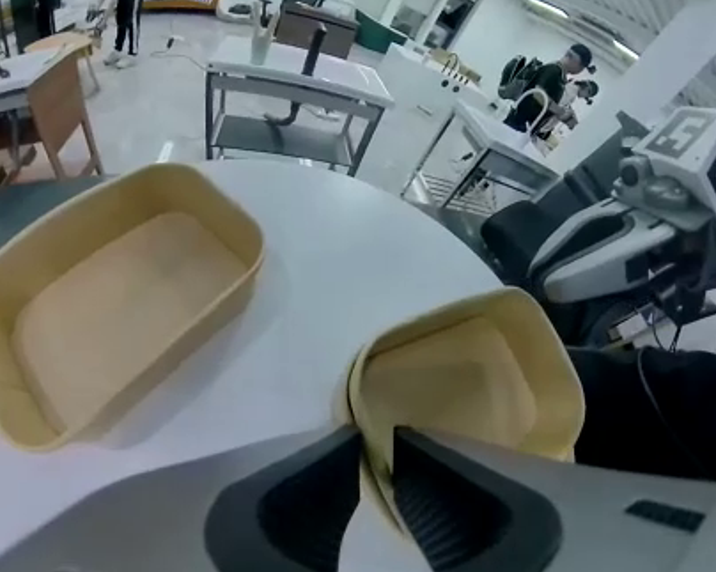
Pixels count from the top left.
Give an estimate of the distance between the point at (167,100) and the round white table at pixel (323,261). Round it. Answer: 2.6 meters
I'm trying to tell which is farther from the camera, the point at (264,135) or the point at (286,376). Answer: the point at (264,135)
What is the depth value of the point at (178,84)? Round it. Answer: 1.9 meters
